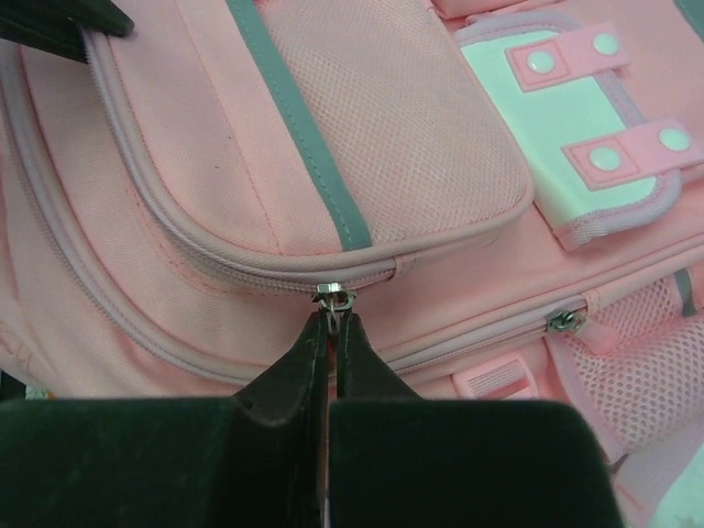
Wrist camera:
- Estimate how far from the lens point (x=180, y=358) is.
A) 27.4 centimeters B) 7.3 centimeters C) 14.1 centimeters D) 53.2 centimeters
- C
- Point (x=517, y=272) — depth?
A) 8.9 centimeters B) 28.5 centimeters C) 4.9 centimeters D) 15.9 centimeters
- D
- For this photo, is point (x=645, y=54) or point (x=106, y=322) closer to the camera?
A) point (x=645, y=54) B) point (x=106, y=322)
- B
